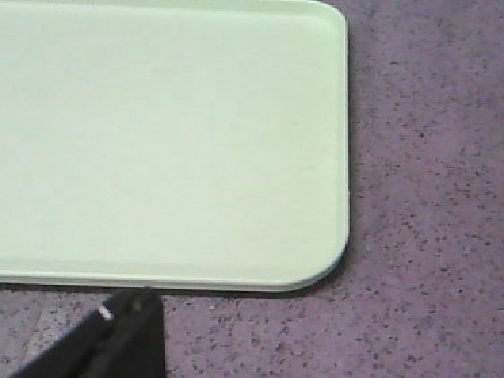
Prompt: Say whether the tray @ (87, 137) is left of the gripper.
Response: Yes

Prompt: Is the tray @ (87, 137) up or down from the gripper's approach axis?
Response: Down

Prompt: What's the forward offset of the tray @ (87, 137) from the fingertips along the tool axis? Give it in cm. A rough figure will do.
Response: Approx. 26 cm

